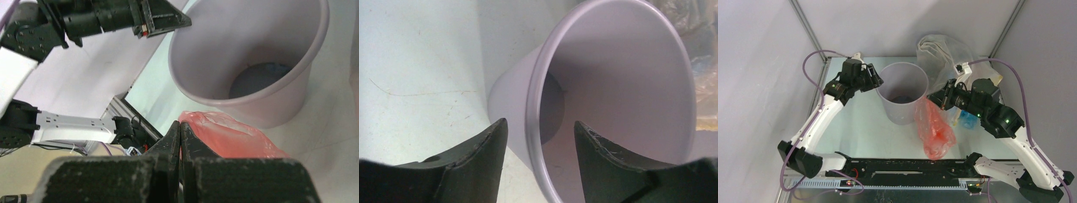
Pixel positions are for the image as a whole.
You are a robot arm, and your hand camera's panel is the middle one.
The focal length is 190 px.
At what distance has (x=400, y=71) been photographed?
31.9 centimetres

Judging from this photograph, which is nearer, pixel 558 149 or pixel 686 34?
pixel 686 34

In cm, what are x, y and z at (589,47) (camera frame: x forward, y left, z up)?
(29.8, -8.1, 8.6)

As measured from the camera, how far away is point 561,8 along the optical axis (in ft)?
1.542

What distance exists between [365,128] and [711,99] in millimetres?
642

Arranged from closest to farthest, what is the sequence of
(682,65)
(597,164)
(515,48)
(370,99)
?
1. (597,164)
2. (682,65)
3. (370,99)
4. (515,48)

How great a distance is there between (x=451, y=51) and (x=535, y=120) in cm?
29.1

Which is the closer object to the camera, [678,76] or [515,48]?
[678,76]

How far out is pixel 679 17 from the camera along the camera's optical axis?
314 millimetres

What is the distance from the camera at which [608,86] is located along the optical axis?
339 millimetres

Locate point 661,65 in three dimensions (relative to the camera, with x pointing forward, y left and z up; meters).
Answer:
(0.256, -0.170, 0.050)

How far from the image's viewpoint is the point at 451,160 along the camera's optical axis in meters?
0.073

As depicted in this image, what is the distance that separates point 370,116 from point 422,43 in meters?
0.147

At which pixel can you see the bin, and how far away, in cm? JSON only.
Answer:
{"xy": [617, 84], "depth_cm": 32.1}

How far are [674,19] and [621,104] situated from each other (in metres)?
0.172

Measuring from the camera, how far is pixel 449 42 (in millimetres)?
354

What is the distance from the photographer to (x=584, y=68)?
14.07 inches

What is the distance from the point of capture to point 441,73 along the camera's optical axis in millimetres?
347
